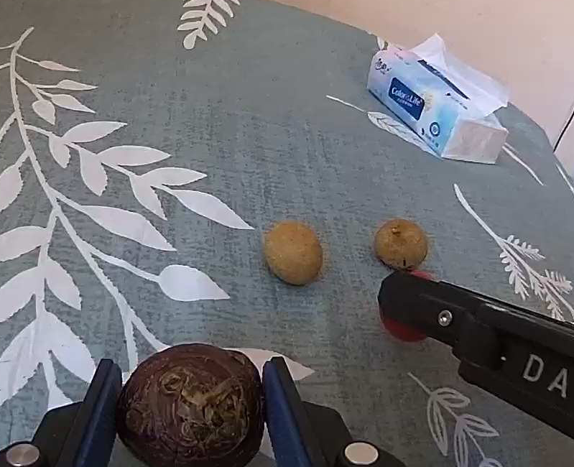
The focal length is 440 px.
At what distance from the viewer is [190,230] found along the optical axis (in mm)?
198

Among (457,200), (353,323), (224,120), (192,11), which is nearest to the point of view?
(353,323)

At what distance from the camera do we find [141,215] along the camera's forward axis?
0.636ft

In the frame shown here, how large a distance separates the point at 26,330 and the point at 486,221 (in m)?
0.306

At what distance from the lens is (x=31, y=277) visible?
14.7cm

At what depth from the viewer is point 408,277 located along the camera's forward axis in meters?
0.162

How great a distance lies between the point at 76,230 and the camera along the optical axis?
0.568ft

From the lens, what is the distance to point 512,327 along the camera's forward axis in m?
0.092

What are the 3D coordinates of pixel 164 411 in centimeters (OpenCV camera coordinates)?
(-2.8, 4.3, 9.7)

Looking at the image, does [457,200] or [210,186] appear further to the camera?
[457,200]

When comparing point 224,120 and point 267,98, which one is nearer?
point 224,120

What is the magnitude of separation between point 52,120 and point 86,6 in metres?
0.228

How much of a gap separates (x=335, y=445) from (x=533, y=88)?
4.882 ft

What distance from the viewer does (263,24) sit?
0.439m

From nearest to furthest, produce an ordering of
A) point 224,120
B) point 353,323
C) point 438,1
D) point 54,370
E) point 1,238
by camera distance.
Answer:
point 54,370 < point 1,238 < point 353,323 < point 224,120 < point 438,1

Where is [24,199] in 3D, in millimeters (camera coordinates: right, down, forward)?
(-117, -17, 174)

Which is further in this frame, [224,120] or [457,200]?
[457,200]

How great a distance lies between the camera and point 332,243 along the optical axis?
0.751 feet

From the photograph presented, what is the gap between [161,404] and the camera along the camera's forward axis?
0.320 ft

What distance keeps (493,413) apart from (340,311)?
92 millimetres

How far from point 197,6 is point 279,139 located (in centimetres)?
24.8

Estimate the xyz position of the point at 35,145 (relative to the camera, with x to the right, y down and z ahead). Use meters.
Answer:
(-0.129, -0.049, 0.202)

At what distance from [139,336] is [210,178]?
0.106 meters
